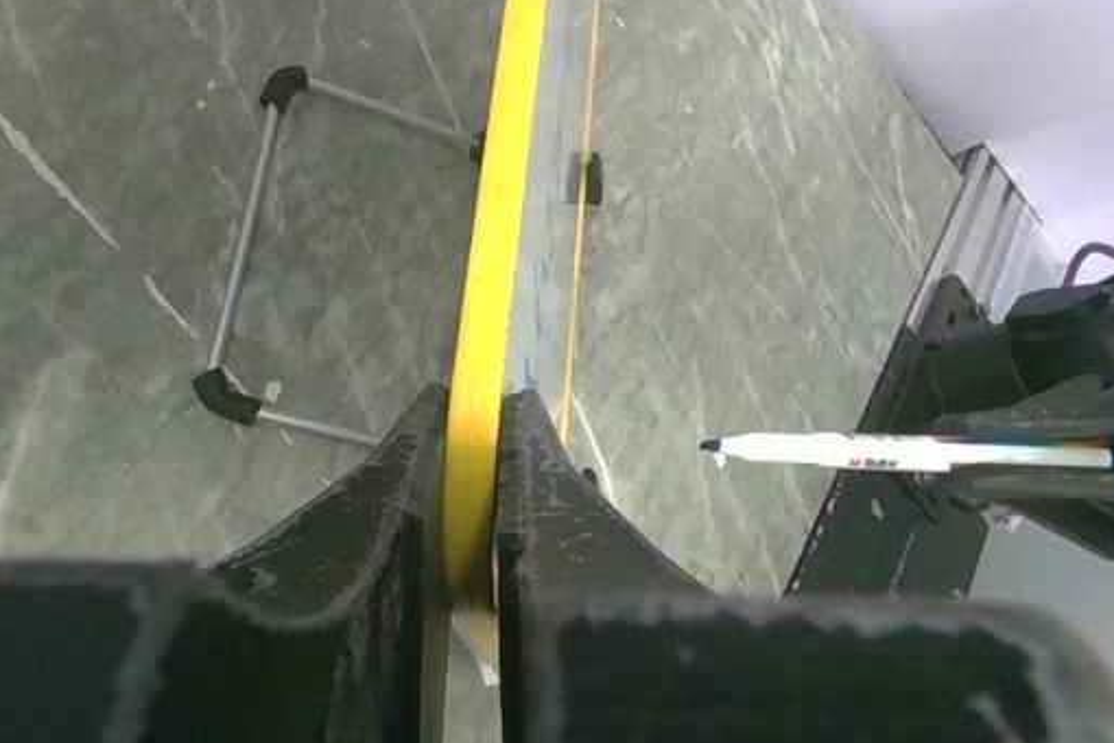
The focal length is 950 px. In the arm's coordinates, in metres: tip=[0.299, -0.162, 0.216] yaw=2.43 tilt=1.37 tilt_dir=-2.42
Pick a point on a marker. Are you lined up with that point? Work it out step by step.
Marker: at (929, 453)
Going straight down, the gripper lands at: (134, 571)
Gap right in the picture ~ 0.172 m
Gap up in the picture ~ 0.028 m
Picture right, in the arm's axes = (cos(yaw), sin(yaw)) = (cos(2.43), sin(2.43)) = (-0.757, 0.653)
Picture up, in the arm's axes = (-sin(yaw), cos(yaw)) = (-0.653, -0.757)
Move = gap right * picture right + gap up * picture up = 0.172 * (-0.757, 0.653) + 0.028 * (-0.653, -0.757) = (-0.148, 0.091) m
New position = tip + move = (0.299, -0.162) + (-0.148, 0.091) = (0.151, -0.071) m
Length of the move = sqrt((-0.148)**2 + 0.091**2) = 0.174 m
Lined up (within 0.02 m)? 0.174 >= 0.02, so no
